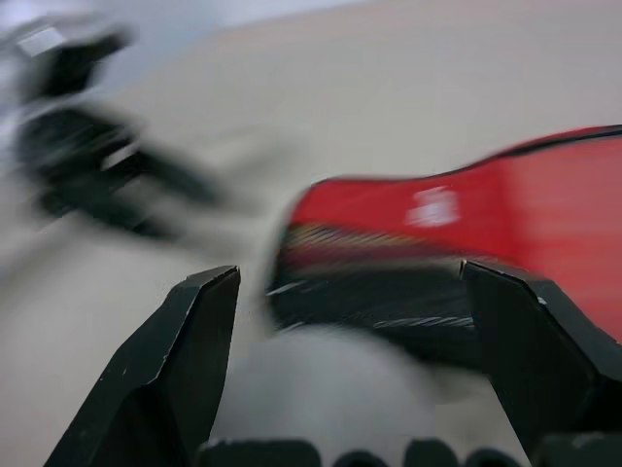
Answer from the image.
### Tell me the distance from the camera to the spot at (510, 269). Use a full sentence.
The spot at (510, 269) lies at roughly 86 mm from the camera.

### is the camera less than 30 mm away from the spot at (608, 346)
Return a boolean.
false

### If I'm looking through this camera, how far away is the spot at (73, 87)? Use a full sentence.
Along the camera's viewing axis, the spot at (73, 87) is 224 mm out.

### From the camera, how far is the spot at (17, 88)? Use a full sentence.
The distance between the lens and the spot at (17, 88) is 216 mm.

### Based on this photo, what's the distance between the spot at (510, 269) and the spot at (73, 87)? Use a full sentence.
The actual distance between the spot at (510, 269) and the spot at (73, 87) is close to 248 mm.

